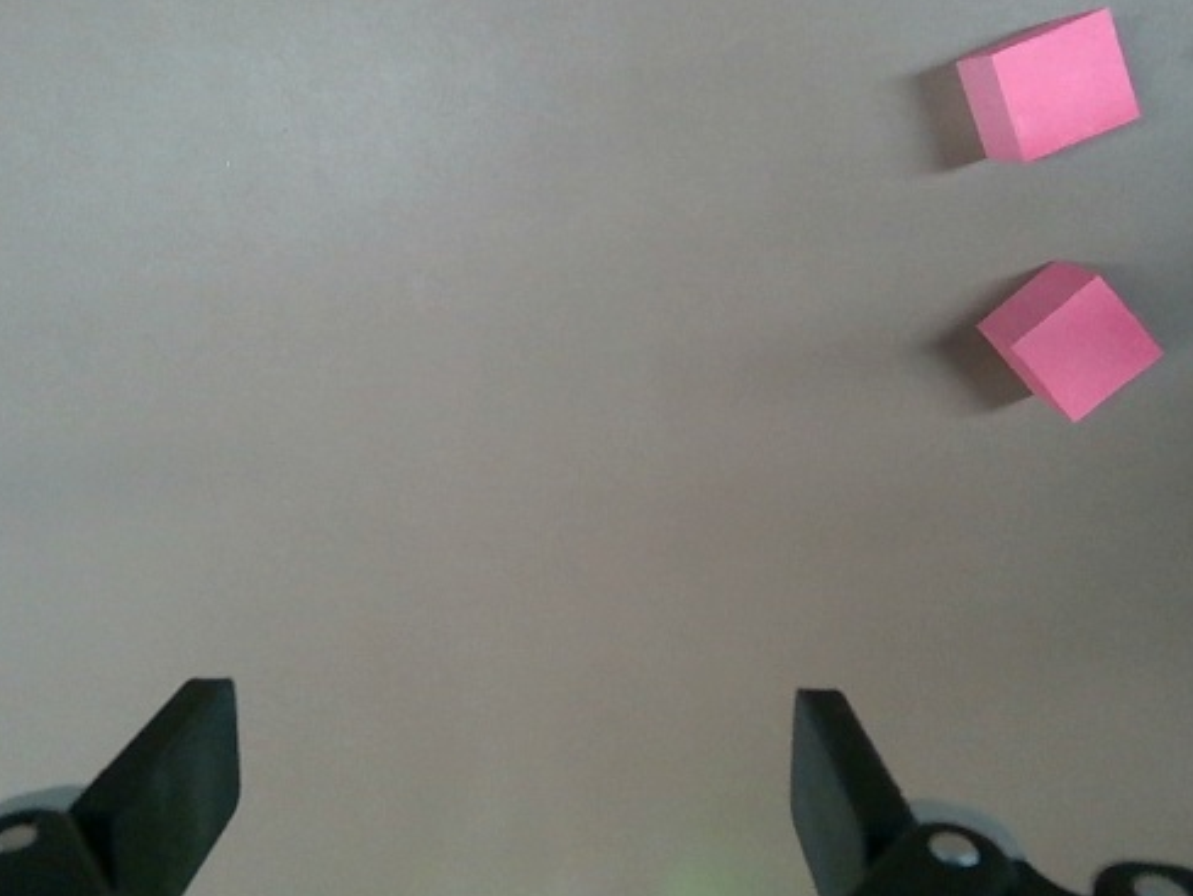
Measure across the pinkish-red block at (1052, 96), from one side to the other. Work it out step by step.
Actual size: about 6.3 cm
Opposite edges: (1030, 29), (1068, 145)
Size in pixels = sqrt((1068 - 1030)^2 + (145 - 29)^2) = 122 px
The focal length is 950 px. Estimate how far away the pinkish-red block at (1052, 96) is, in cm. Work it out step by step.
Distance from the camera = focal length * actual size / size in pixels = 950 * 6.3 / 122 = 49.1 cm
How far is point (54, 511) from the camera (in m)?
0.651
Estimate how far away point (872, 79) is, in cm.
54.4
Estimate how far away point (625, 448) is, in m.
0.611
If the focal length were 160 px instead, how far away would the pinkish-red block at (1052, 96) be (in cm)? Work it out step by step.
Distance from the camera = focal length * actual size / size in pixels = 160 * 6.3 / 122 = 8.3 cm
